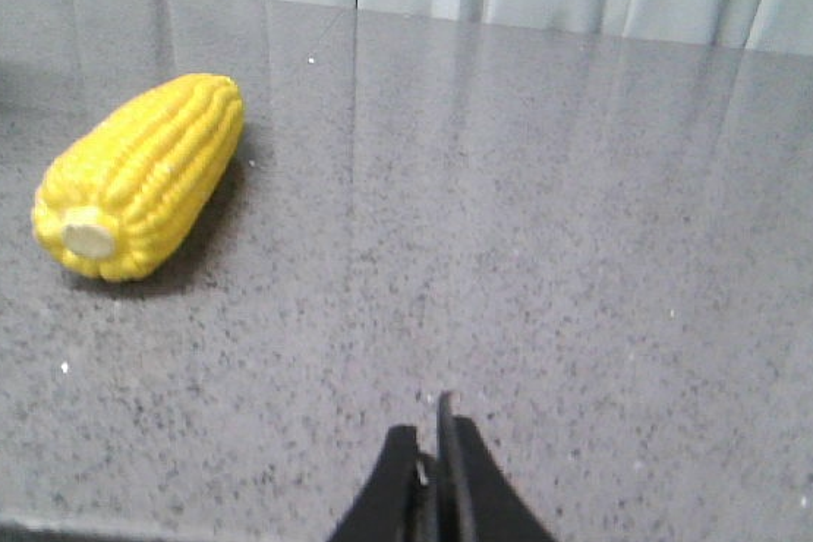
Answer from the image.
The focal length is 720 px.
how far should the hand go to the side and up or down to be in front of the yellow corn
108mm left, 9mm up
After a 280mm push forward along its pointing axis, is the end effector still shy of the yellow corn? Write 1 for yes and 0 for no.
0
